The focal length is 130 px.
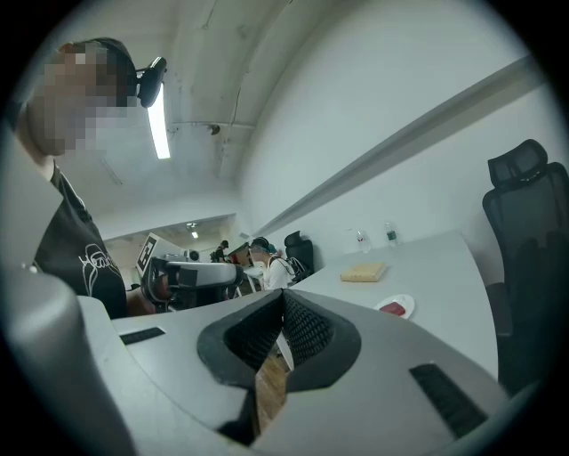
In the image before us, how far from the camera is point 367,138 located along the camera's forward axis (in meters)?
0.763

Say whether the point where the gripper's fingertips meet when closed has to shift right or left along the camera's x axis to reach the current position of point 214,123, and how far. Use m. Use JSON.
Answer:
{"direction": "left", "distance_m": 1.023}

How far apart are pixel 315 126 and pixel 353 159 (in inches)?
20.24

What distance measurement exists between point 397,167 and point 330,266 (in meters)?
0.927

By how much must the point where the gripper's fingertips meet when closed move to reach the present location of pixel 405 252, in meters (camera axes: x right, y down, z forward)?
(0.746, 0.111, 0.553)

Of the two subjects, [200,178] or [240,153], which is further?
[200,178]

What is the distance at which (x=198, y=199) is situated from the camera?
8.755 ft

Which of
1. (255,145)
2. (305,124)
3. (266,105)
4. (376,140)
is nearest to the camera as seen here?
(376,140)

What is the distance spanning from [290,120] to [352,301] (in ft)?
5.624

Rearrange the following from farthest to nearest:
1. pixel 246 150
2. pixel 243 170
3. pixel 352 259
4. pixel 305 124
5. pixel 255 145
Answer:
pixel 243 170
pixel 246 150
pixel 255 145
pixel 305 124
pixel 352 259

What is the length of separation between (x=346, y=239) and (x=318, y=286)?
26.41 inches

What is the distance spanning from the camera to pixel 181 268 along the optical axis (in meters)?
0.137

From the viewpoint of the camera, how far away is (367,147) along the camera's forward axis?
2.567 feet

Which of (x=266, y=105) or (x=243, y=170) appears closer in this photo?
(x=266, y=105)

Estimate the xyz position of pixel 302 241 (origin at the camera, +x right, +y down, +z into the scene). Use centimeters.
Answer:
(20.9, 19.6, 162.6)

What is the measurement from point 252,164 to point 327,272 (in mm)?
2110

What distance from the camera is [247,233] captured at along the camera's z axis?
299.6 cm

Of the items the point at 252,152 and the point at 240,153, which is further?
the point at 240,153

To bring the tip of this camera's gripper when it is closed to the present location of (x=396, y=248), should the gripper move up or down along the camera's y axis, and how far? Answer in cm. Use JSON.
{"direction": "down", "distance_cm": 10.8}

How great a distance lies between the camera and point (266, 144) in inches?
69.50

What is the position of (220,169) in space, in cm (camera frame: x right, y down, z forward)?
(-144.6, -123.8, 268.8)

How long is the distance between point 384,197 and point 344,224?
0.453 m

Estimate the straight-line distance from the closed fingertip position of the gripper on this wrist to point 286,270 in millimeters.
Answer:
1187

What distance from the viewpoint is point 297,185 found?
145.5cm

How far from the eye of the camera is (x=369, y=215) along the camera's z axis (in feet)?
3.364

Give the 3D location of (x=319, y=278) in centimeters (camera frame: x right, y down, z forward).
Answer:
(24.0, 37.1, 90.2)

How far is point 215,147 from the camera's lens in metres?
2.193
